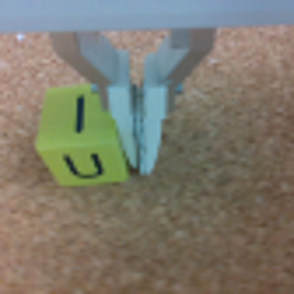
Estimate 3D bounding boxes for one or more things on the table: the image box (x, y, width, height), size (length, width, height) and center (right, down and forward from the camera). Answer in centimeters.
1. yellow-green letter cube: [35, 84, 95, 102], [4.4, 4.0, 2.5], [-3.3, -0.6, 18.3] cm

